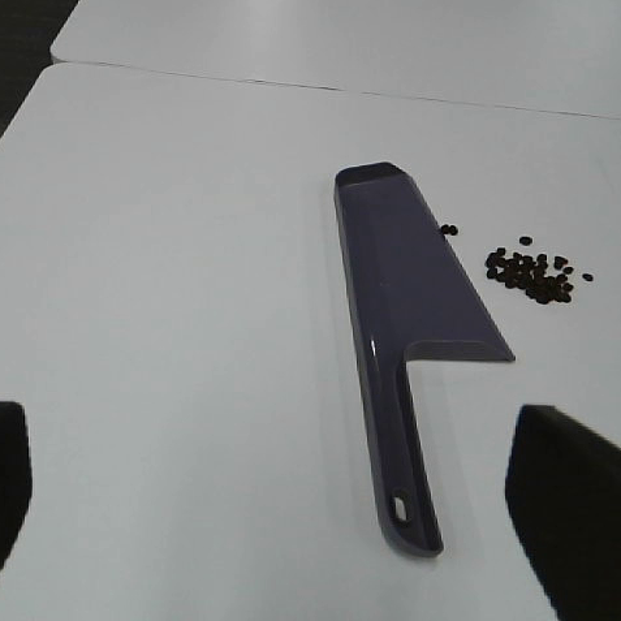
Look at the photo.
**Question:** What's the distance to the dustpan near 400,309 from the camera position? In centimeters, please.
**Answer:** 45.3 centimeters

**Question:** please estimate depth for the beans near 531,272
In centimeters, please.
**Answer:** 49.1 centimeters

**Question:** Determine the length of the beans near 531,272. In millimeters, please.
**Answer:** 63 millimeters

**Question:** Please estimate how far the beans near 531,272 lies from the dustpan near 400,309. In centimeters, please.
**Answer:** 11.6 centimeters

